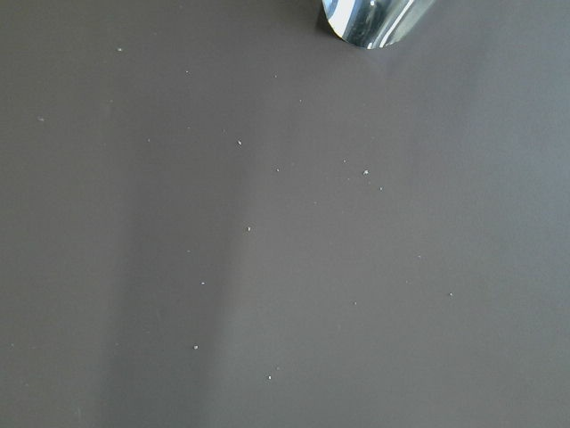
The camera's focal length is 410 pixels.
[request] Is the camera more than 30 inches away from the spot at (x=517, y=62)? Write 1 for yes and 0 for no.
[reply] 0
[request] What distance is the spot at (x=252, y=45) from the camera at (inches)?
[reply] 12.5 inches
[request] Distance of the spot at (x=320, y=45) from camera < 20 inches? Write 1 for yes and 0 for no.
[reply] 1
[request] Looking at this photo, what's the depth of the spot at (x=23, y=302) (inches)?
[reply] 13.7 inches
